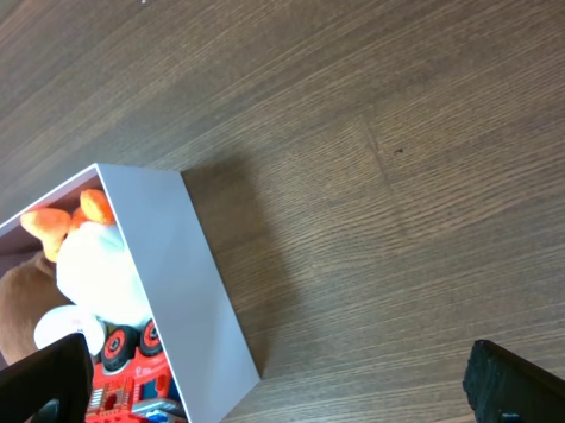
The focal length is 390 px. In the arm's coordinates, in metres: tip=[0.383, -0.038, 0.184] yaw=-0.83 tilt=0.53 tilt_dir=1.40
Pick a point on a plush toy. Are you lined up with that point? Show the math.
Plush toy: pixel (25, 292)
Going straight down, the gripper lands at: (379, 255)
Gap right in the image ≈ -0.267 m
Gap up in the image ≈ -0.034 m
Image right, in the arm's axes = (cos(yaw), sin(yaw)) = (cos(-0.83), sin(-0.83)) = (0.675, -0.738)
Image up, in the arm's axes = (-sin(yaw), cos(yaw)) = (0.738, 0.675)
Move = gap right × image right + gap up × image up = -0.267 × (0.675, -0.738) + (-0.034) × (0.738, 0.675) = (-0.205, 0.174) m
Goal = tip + move = (0.383, -0.038) + (-0.205, 0.174) = (0.178, 0.136) m
Length of the move = √((-0.205)² + 0.174²) = 0.269 m
Lined up (within 0.02 m)? 0.269 ≥ 0.02, so no
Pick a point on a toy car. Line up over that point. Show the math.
Toy car: pixel (135, 396)
Going straight down, the gripper lands at: (379, 255)
Gap right in the image ≈ -0.158 m
Gap up in the image ≈ -0.098 m
Image right, in the arm's axes = (cos(yaw), sin(yaw)) = (cos(-0.83), sin(-0.83)) = (0.675, -0.738)
Image up, in the arm's axes = (-sin(yaw), cos(yaw)) = (0.738, 0.675)
Move = gap right × image right + gap up × image up = -0.158 × (0.675, -0.738) + (-0.098) × (0.738, 0.675) = (-0.179, 0.050) m
Goal = tip + move = (0.383, -0.038) + (-0.179, 0.050) = (0.204, 0.012) m
Length of the move = √((-0.179)² + 0.050²) = 0.186 m
Lined up before moving (within 0.02 m)? 0.186 ≥ 0.02, so no
